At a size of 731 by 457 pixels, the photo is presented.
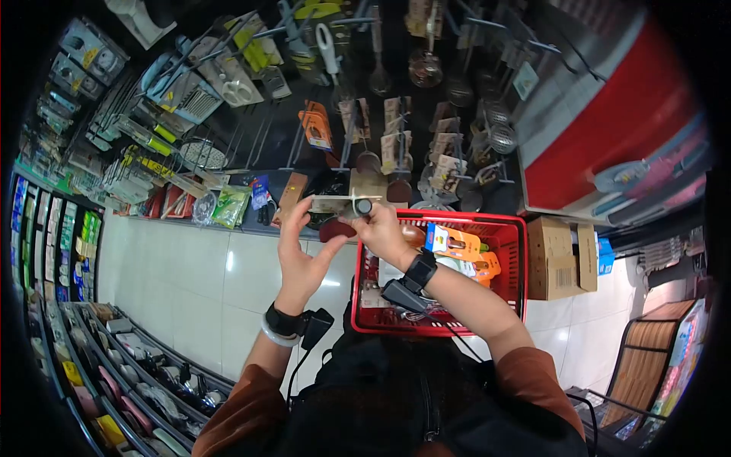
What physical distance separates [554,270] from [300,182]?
1190 millimetres

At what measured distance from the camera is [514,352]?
224 mm

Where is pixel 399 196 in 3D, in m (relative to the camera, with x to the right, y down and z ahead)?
(0.123, -0.097, 0.834)

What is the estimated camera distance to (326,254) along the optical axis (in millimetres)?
302

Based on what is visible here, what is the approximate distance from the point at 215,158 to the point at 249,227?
547mm

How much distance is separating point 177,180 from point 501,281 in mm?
1370

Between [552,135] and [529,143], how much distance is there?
9.7 cm

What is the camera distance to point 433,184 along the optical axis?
0.61 m

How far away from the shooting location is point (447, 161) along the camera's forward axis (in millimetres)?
511

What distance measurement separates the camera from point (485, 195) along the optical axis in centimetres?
72.7

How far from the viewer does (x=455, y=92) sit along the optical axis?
0.49 metres

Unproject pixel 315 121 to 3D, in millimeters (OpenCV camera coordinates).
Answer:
(-138, -286, 601)

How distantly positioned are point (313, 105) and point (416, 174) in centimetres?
62.1

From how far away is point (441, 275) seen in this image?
0.32 meters

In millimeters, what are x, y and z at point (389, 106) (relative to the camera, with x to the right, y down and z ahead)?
(66, -322, 586)

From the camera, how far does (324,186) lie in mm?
1180

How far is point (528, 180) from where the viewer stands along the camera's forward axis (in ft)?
1.59

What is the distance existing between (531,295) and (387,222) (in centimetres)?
48.1

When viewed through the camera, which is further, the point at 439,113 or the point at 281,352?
the point at 439,113

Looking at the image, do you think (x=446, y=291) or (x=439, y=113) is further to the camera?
(x=439, y=113)
